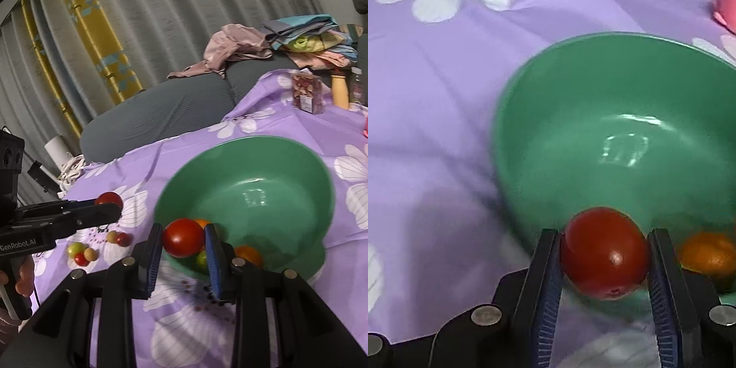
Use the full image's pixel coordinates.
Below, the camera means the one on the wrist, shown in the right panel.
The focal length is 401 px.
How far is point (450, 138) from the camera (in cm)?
28.7
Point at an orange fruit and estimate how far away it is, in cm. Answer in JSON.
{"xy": [709, 255], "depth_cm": 22.1}
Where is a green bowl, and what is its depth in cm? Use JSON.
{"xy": [611, 76], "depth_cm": 30.3}
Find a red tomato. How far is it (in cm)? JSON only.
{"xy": [604, 253], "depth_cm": 10.8}
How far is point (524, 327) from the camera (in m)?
0.078
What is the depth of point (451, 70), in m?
0.339
